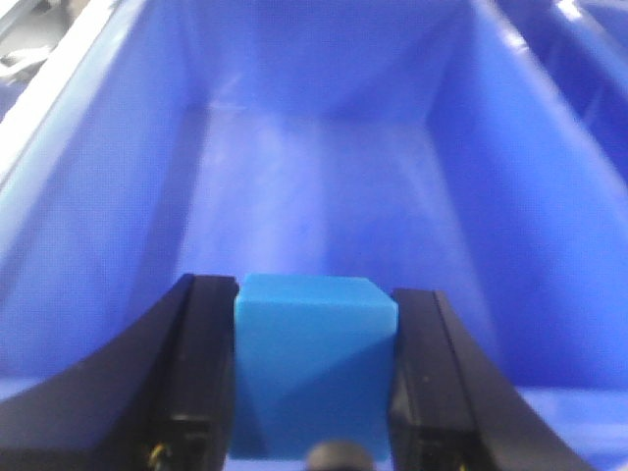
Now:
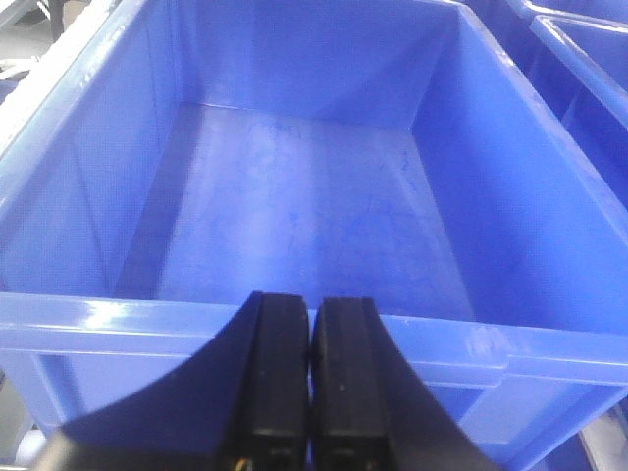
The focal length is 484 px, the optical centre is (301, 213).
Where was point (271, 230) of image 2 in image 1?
[280, 243]
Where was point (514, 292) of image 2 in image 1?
[537, 309]
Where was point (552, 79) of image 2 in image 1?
[574, 69]
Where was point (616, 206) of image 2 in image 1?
out of view
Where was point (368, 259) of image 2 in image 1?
[382, 270]
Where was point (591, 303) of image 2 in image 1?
[619, 330]
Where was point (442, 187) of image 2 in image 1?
[458, 189]
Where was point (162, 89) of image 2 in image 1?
[163, 100]
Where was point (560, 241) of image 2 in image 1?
[585, 260]
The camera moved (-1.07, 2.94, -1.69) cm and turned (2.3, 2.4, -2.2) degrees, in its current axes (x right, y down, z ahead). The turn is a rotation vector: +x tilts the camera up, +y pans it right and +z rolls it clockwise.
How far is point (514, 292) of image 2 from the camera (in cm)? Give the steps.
Match in image 1: (537, 309)
Lens distortion: small
Corrected for the turn = (537, 309) rotated by (-2.3, -2.4, 2.2) degrees = (510, 336)
Parallax in y = 336 - 292 = 44 px
Pixels from centre = 336 - 213 = 123 px
Depth = (focal length * move down - pixels from centre * move ahead) / parallax = (484 * 2.94 - 123 * (-1.69)) / 44 = (1422.96 - (-207.87)) / 44 = 1630.83 / 44 = 37.1 cm
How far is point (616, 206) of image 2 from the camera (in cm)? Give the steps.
Match in image 1: out of view, so can't triangulate
Estimated depth ~ 29.9 cm
